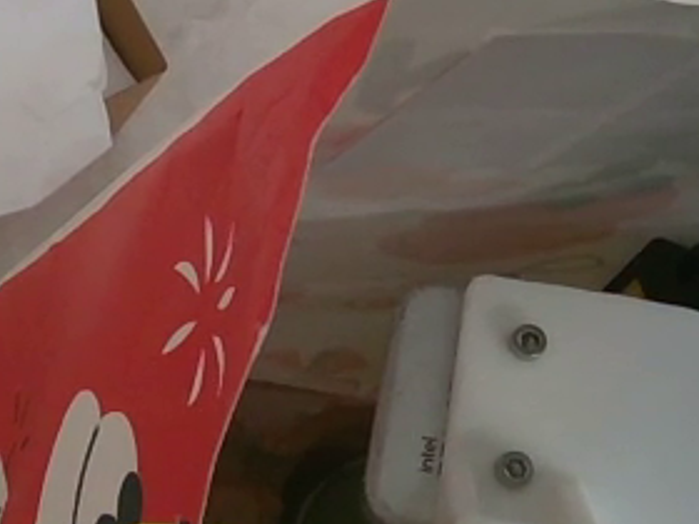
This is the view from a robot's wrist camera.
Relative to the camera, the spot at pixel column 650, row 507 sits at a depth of 14.8 cm.
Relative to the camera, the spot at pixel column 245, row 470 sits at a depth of 32.7 cm.
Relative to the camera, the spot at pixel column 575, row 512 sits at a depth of 14.8 cm.
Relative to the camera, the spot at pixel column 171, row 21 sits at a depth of 38.5 cm.
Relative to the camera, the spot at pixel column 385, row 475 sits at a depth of 15.2 cm.
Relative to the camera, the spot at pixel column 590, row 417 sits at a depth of 15.2 cm.
